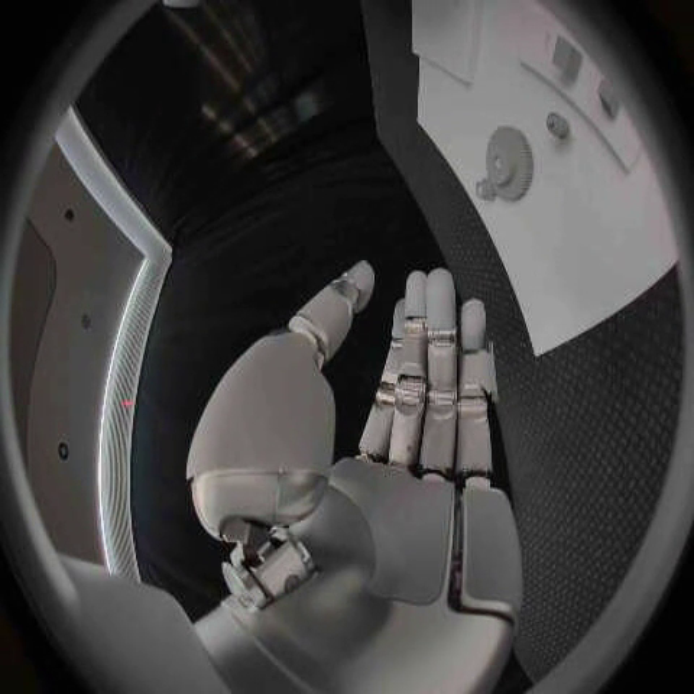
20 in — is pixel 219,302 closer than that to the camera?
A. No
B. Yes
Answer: A. No
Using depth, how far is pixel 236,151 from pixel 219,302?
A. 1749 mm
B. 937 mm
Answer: B. 937 mm
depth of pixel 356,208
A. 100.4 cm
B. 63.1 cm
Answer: A. 100.4 cm
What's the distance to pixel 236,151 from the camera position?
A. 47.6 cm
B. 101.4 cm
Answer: B. 101.4 cm
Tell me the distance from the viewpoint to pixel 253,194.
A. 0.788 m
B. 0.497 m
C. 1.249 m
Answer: C. 1.249 m
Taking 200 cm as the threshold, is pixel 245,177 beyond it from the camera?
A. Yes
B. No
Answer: B. No
